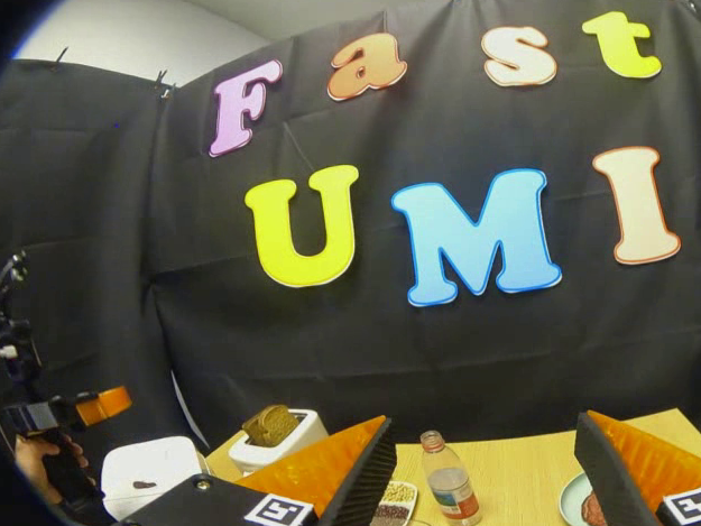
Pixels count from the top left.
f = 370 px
The distance between the lens and the spot at pixel 425,55 is 0.815 m.
Of the spot at pixel 487,241 and the spot at pixel 288,42, the shallower in depth is the spot at pixel 487,241.
The z-distance from the camera to the spot at pixel 441,257 is 0.792 m.
The spot at pixel 513,12 is at a depth of 0.733 m.
In camera coordinates, the spot at pixel 338,402 has a depth of 0.891 m.
The straight-line distance between the spot at pixel 513,12 and the spot at pixel 487,241 is 0.779 m.
The straight-line distance between the spot at pixel 338,402 and the spot at pixel 552,83 is 1.061 m.
